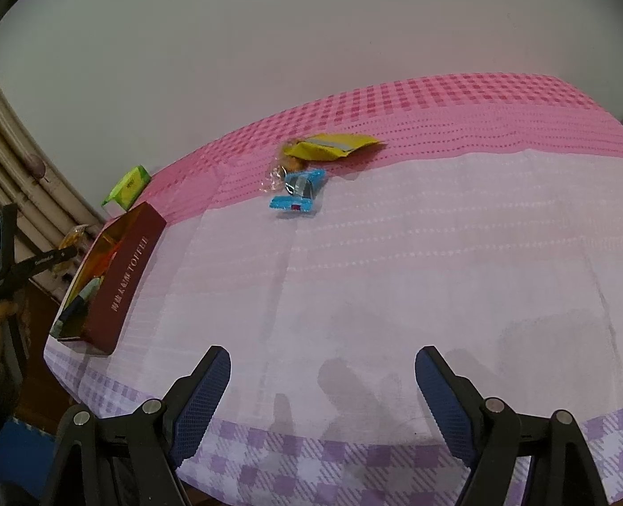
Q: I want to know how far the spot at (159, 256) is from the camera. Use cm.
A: 34.3 cm from the camera.
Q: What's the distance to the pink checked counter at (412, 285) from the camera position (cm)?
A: 17.0 cm.
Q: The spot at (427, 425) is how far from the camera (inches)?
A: Its depth is about 4.5 in.
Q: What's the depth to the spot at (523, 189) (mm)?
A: 177 mm from the camera.
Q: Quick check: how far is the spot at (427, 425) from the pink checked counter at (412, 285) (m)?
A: They're about 0.089 m apart.
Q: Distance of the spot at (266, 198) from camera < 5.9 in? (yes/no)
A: no
